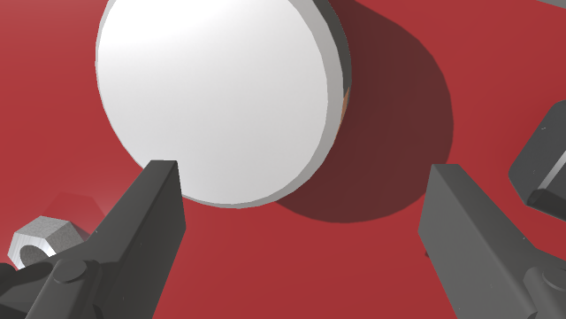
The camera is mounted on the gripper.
| range the can at (225, 91) to the point at (346, 164) | 6.1cm |
| viewer distance to the point at (346, 164) | 15.8cm |
| the can at (225, 91)/the nut at (42, 237) closer to camera | the can |
| range delta the point at (85, 19) minus the point at (553, 66) | 3.5cm |
| the point at (18, 128) depth (from camera) | 19.4cm |
| the point at (396, 211) distance to camera | 16.0cm |
| distance from camera to the point at (525, 272) | 6.4cm |
